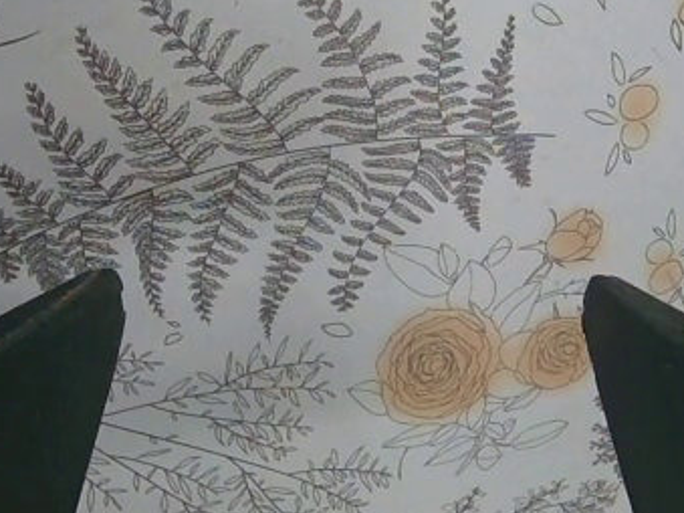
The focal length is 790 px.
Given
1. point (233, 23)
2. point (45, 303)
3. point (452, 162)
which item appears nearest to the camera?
point (45, 303)

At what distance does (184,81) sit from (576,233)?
124mm

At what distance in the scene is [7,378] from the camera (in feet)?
0.344

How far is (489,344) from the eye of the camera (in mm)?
247

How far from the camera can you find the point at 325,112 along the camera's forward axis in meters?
0.205

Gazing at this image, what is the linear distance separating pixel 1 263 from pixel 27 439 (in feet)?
0.330

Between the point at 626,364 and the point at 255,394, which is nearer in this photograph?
the point at 626,364

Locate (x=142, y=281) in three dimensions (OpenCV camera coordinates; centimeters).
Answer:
(-5.3, 0.6, 21.2)

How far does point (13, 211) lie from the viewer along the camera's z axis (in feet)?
0.643

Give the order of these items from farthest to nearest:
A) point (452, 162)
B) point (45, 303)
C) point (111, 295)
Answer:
point (452, 162) → point (111, 295) → point (45, 303)

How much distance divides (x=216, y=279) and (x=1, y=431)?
0.114 meters

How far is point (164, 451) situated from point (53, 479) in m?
0.114

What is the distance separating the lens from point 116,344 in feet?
0.493

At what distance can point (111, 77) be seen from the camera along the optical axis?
18.9 cm

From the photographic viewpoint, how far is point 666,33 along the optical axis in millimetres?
220

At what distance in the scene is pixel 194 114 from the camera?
0.648 ft

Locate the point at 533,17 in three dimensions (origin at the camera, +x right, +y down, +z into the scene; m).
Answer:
(0.052, -0.065, 0.209)

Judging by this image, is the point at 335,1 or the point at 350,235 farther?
the point at 350,235

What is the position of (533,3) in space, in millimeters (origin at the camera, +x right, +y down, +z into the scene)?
(52, -68, 207)

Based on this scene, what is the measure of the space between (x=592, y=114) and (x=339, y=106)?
7.5 cm

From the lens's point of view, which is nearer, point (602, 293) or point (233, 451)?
point (602, 293)

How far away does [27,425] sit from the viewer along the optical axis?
0.112m

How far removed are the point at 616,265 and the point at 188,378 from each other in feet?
0.441
